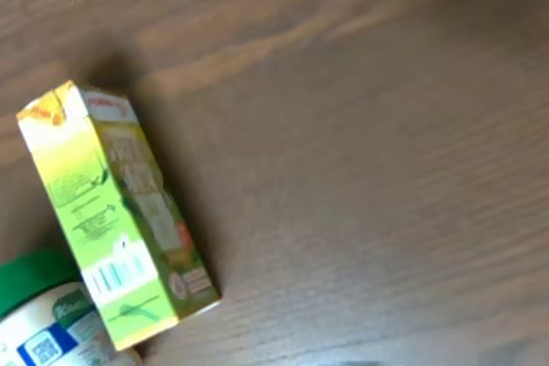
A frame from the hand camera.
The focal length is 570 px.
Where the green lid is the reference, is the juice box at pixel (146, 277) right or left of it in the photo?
Right.

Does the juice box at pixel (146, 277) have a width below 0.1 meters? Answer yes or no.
Yes.

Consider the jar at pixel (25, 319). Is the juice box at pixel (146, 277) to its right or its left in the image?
Right.

